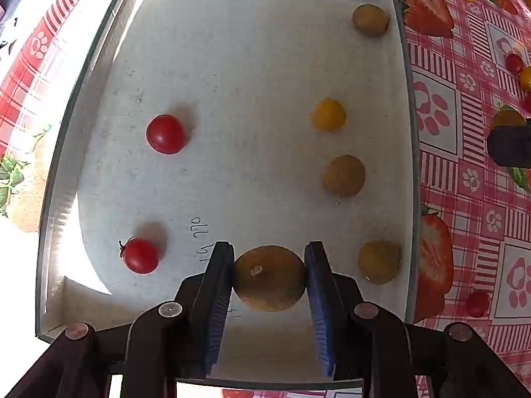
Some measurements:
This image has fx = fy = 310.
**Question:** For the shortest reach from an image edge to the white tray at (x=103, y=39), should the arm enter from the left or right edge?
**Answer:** left

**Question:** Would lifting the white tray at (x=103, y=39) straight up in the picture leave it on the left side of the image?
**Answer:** yes

